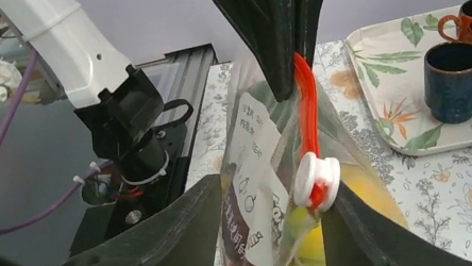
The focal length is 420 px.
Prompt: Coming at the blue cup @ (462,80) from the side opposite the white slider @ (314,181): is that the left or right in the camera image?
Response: Right

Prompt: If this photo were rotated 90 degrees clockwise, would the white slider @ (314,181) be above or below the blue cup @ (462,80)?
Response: Above

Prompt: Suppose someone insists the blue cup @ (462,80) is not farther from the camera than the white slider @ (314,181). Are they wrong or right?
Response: Wrong

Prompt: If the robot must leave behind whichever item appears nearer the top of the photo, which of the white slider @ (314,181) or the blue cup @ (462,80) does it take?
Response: The white slider

